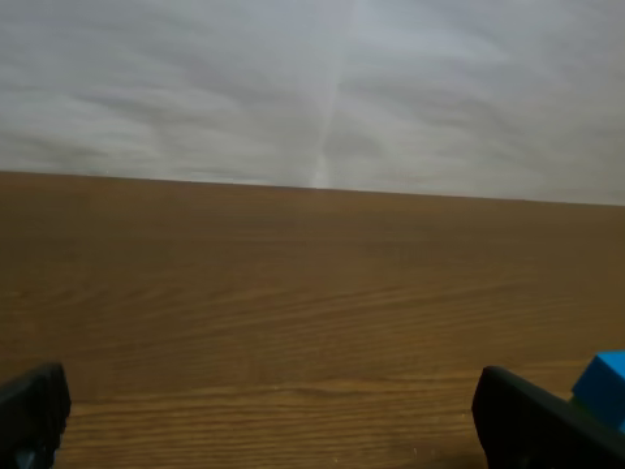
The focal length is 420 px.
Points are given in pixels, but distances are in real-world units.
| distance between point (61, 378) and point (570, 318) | 0.54 metres. |
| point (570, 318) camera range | 0.50 metres. |
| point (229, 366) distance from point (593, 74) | 0.77 metres. |
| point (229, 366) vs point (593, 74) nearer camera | Point (229, 366). |
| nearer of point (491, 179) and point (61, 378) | Point (61, 378). |
